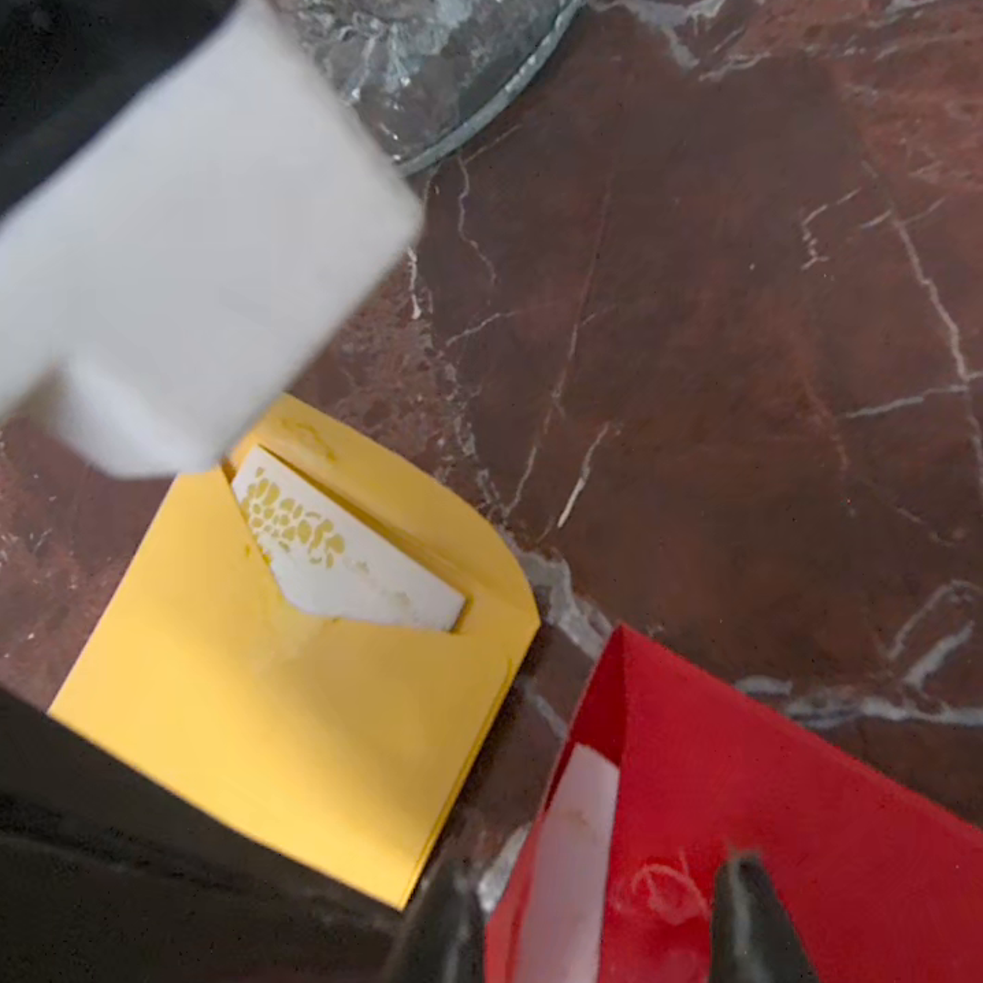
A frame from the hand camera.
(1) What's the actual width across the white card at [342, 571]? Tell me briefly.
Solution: Best guess: 2.2 centimetres.
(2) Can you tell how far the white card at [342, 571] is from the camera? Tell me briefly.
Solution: The depth is 19.1 centimetres.
